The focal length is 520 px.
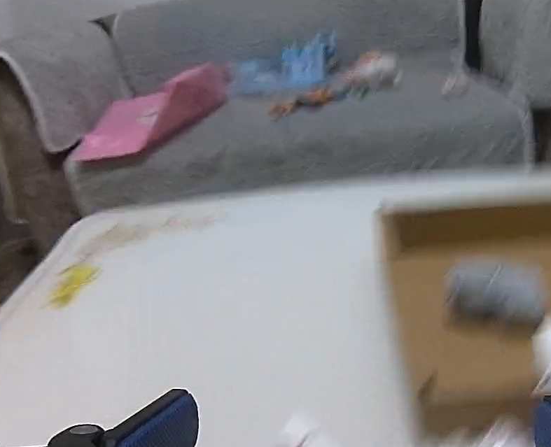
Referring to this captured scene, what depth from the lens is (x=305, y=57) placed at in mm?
1532

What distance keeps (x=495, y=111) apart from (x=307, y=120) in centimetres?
44.6

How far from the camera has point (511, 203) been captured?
416 mm

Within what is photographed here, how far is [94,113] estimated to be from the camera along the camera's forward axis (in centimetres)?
143.8

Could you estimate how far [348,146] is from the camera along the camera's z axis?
118.1 cm

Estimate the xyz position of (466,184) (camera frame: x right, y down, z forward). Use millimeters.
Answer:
(215, -48, 571)

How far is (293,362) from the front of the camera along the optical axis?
348mm

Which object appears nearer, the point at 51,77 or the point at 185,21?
the point at 51,77

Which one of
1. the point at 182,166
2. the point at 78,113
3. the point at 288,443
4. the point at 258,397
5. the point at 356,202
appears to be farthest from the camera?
the point at 78,113

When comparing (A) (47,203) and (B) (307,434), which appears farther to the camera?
(A) (47,203)

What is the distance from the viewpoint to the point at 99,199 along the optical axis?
1.28 m

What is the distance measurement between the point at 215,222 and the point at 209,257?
83 mm

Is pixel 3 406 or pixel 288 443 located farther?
pixel 3 406

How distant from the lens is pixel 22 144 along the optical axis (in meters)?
1.27

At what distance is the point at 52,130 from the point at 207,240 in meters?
0.91

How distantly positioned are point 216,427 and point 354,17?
1509 mm

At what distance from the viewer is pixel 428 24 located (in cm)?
153.9

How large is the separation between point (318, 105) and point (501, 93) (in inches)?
18.38

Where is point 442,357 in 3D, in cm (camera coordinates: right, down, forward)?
(10.6, 8.6, 31.8)

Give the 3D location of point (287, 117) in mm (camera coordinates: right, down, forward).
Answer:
(25, -264, 1290)

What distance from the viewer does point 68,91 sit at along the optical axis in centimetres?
132.3

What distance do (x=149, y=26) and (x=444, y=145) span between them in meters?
1.07

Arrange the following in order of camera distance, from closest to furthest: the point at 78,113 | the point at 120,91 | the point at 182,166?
the point at 182,166, the point at 78,113, the point at 120,91
